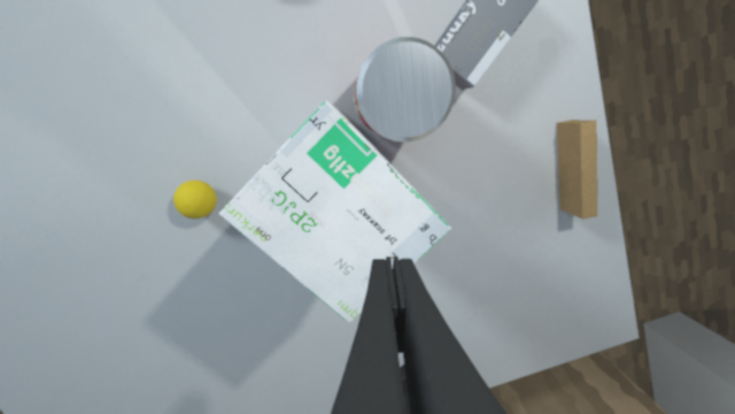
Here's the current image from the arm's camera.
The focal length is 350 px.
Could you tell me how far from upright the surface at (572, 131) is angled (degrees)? around 0°
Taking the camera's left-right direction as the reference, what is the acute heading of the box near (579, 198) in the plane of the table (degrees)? around 79°
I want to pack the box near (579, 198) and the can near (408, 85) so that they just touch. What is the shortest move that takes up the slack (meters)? around 0.147 m
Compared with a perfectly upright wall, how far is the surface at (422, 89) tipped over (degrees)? around 90°
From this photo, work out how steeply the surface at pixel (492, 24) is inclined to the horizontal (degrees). around 0°
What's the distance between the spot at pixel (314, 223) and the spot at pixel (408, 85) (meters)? around 0.141 m
